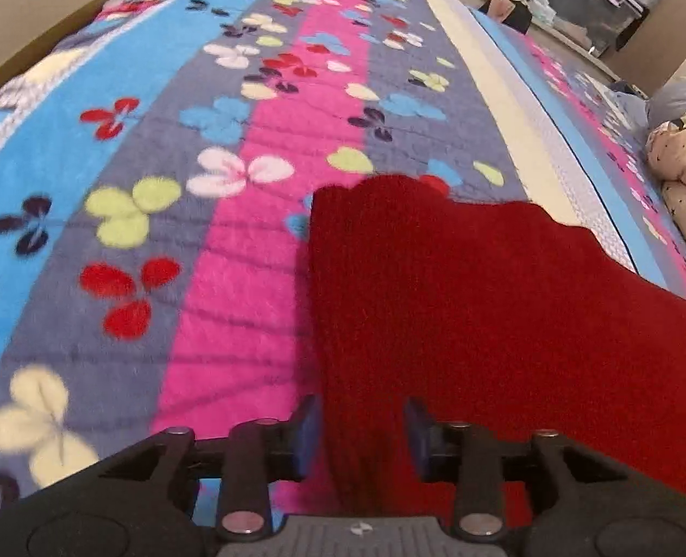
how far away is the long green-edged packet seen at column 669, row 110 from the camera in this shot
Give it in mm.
No long green-edged packet visible
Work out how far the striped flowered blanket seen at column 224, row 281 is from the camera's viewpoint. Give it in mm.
Approximately 237 mm
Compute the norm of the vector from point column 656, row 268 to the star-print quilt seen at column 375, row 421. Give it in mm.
Not in view
